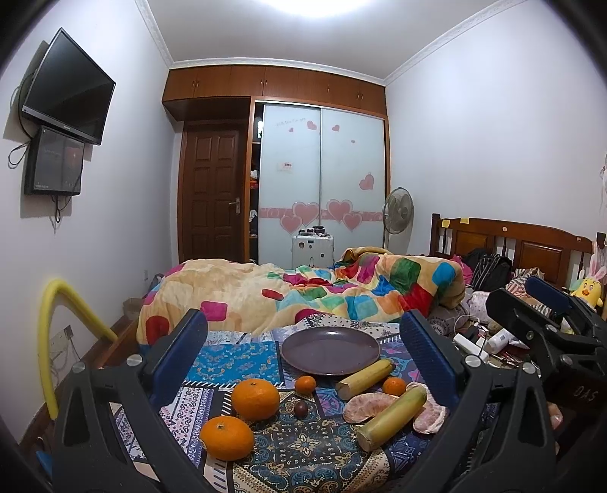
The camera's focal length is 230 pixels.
depth of the surface at (174, 215): 2.6 meters.
range the surface at (205, 183) to the surface at (220, 57): 1.5 meters.
sensor-to-surface at (403, 303) distance: 0.8 meters.
the surface at (220, 57) z distance from camera: 1.8 meters.
distance from camera to the surface at (382, 181): 2.4 meters.
the surface at (431, 417) range from camera: 0.2 meters.
camera range to the surface at (389, 66): 1.9 meters.
